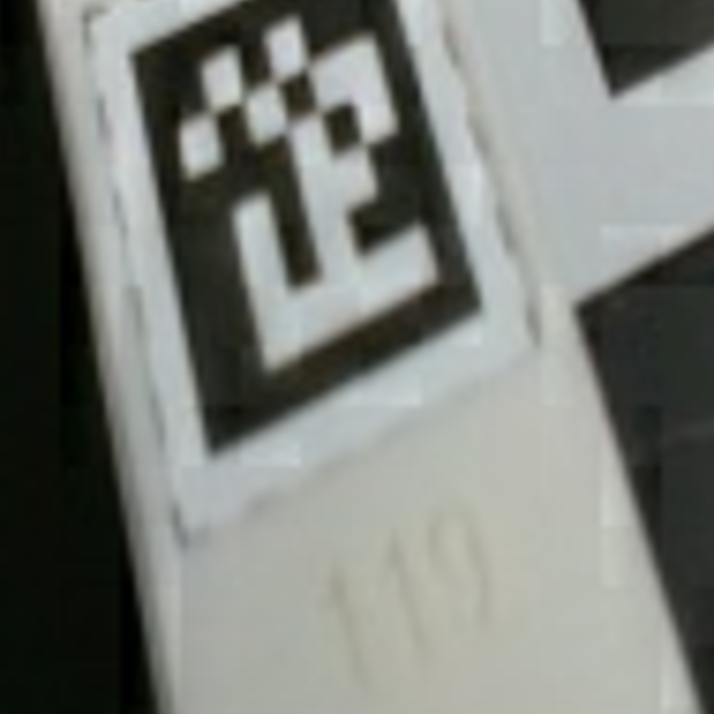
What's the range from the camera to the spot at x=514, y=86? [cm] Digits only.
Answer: 12.2
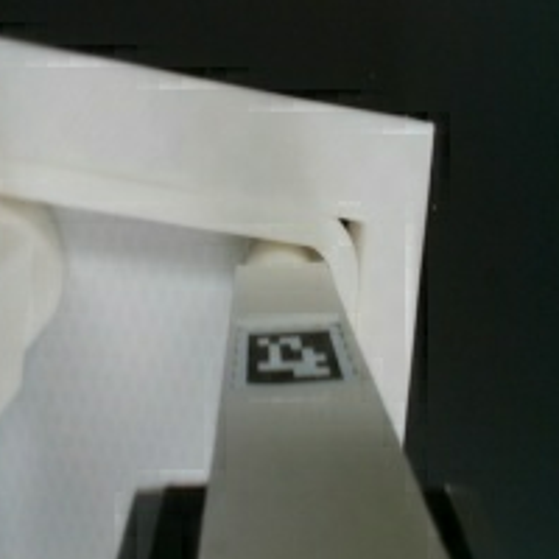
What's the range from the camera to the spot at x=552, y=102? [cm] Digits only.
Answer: 17.5
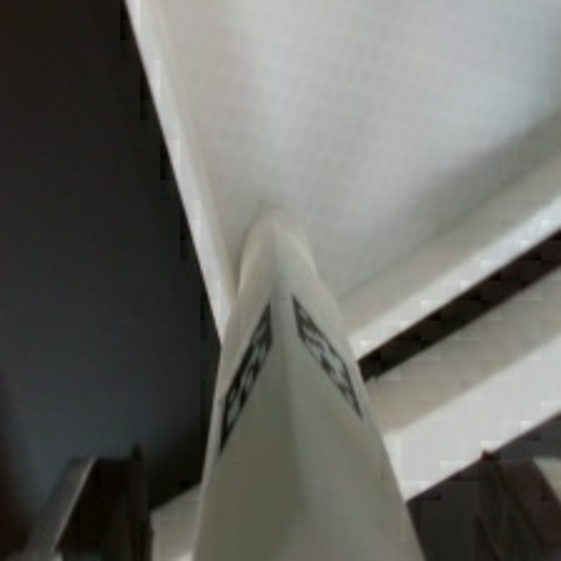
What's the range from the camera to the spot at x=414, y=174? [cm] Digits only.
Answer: 18.0
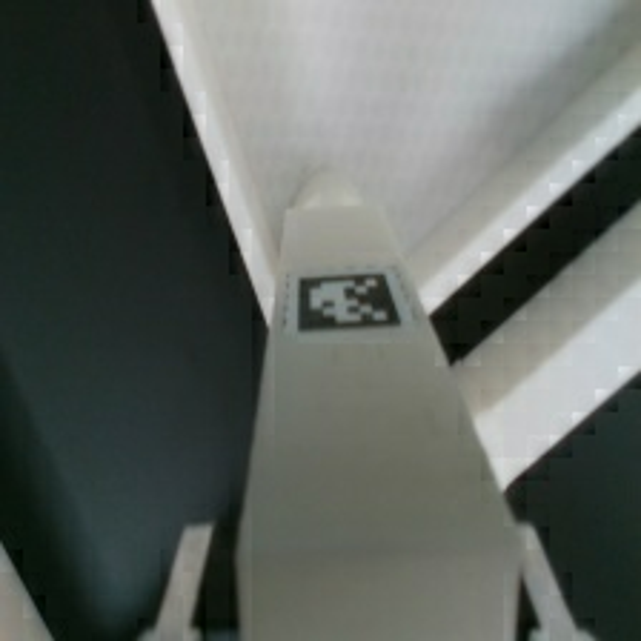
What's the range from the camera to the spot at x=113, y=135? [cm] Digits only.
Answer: 17.3
